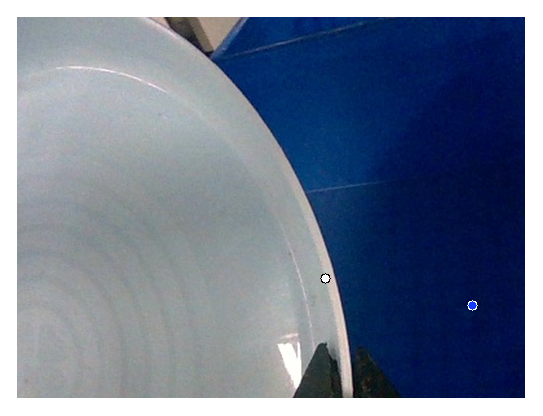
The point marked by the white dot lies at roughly 0.090 m from the camera.
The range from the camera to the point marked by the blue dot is 0.381 m.
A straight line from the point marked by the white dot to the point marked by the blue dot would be 0.330 m long.
